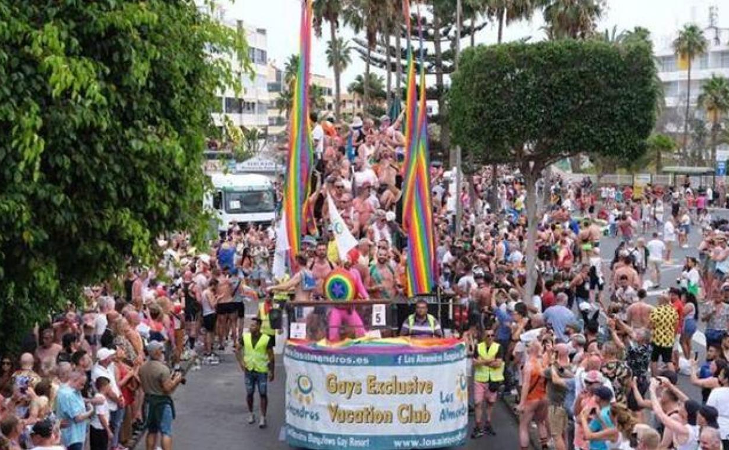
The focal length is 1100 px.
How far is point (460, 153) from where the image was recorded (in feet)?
117

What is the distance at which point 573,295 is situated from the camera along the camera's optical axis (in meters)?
21.9

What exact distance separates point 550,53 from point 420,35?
4.27 m

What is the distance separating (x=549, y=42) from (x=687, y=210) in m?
20.0

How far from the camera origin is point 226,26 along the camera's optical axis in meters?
13.3

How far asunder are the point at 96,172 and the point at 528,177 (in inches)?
733

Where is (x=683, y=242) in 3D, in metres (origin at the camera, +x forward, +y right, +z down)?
(39.38, 11.40, 0.63)

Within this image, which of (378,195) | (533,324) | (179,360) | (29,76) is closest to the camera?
(29,76)

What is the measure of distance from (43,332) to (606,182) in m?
61.4

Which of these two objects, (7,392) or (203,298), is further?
(203,298)

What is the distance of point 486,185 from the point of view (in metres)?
62.5

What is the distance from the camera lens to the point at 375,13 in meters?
50.6

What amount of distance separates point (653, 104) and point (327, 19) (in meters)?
35.3

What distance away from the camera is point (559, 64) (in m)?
26.3

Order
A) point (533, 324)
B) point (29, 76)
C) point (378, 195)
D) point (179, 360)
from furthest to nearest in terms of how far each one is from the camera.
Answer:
point (378, 195)
point (179, 360)
point (533, 324)
point (29, 76)

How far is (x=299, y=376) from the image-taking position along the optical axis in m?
12.3

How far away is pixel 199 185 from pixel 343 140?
1369 cm

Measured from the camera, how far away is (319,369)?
1205cm

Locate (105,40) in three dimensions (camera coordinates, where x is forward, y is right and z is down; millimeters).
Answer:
(11609, -2735, -1941)

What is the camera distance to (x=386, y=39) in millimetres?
55222

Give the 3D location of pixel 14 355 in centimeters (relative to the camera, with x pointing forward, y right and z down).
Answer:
(1407, -447, 167)

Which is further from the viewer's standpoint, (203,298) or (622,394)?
(203,298)
